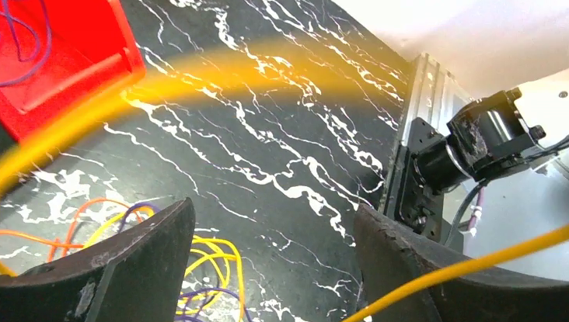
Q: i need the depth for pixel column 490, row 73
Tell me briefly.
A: The z-distance from the camera to pixel column 490, row 73 is 63.4 cm.
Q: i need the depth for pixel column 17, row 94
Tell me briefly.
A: The z-distance from the camera to pixel column 17, row 94 is 26.1 cm.
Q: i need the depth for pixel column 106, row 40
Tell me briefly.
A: The z-distance from the camera to pixel column 106, row 40 is 28.2 cm.
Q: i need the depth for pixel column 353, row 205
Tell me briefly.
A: The z-distance from the camera to pixel column 353, row 205 is 38.7 cm.
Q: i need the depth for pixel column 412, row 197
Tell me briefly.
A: The z-distance from the camera to pixel column 412, row 197 is 43.3 cm.
